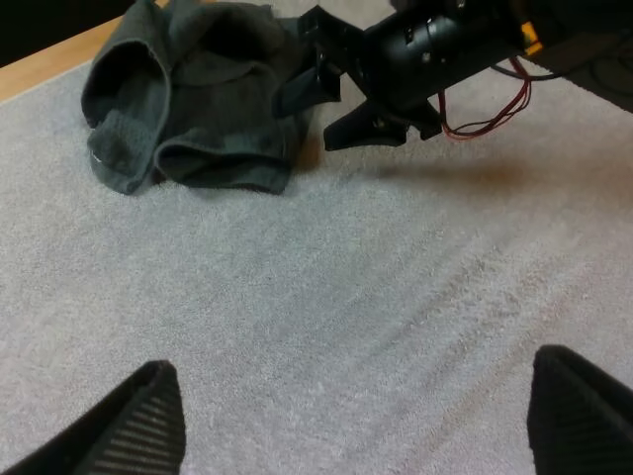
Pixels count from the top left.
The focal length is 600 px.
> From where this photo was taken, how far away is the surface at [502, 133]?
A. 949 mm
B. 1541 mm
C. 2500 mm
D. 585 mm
D.
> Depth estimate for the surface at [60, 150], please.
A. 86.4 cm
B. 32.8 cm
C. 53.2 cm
C.
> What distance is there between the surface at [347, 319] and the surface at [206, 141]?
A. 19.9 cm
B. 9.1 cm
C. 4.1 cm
A.
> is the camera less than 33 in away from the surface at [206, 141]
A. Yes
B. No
A.
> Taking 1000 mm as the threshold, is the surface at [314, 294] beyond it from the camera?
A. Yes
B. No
B.
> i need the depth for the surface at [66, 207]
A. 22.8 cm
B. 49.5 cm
B.
